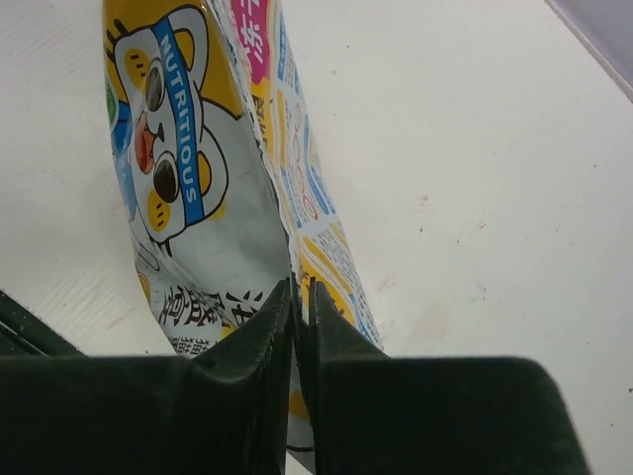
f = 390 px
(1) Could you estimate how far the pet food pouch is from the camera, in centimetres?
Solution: about 17.1 centimetres
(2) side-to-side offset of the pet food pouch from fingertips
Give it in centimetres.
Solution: left: 3.3 centimetres
